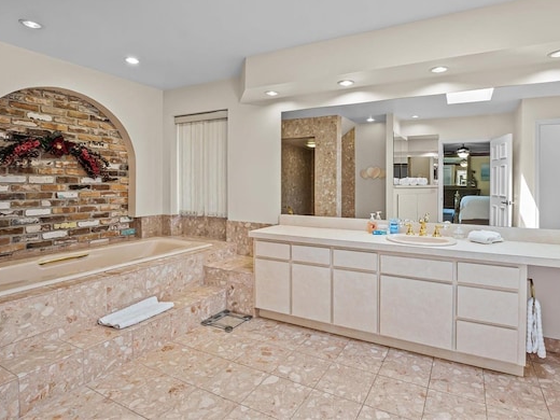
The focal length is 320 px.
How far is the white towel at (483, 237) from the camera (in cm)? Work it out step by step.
Endpoints: (468, 235), (503, 239)
Real span ≈ 27.7 cm
Apparent span = √((503 - 468)² + (239 - 235)²) = 35 px
Distance = focal length · real span / apparent span = 320 · 27.7 / 35 = 253.3 cm
